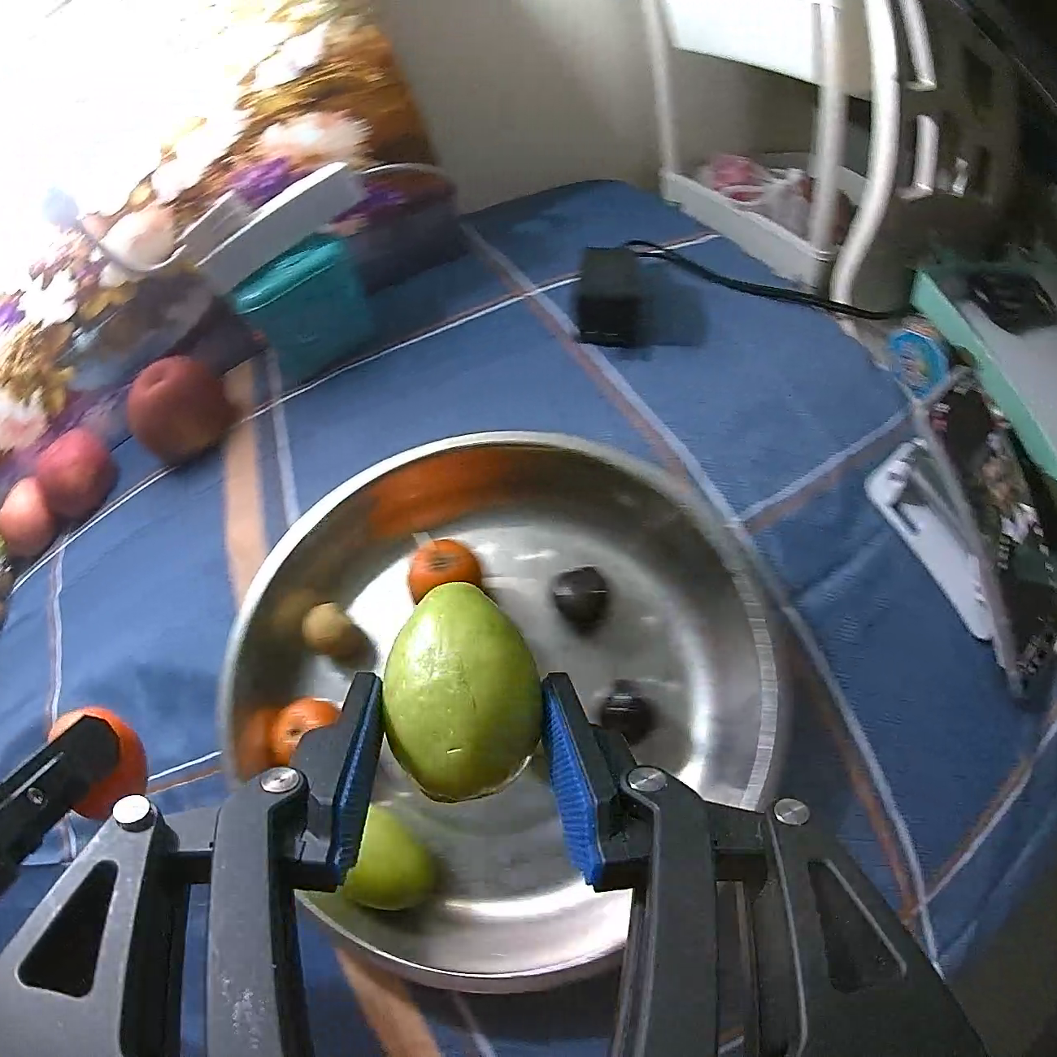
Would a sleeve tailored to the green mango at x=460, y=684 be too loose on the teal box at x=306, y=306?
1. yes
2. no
2.
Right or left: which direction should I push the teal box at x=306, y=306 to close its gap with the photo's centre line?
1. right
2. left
1.
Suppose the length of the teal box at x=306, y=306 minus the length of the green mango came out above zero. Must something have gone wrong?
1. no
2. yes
1.
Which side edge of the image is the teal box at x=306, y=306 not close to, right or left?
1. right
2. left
1.
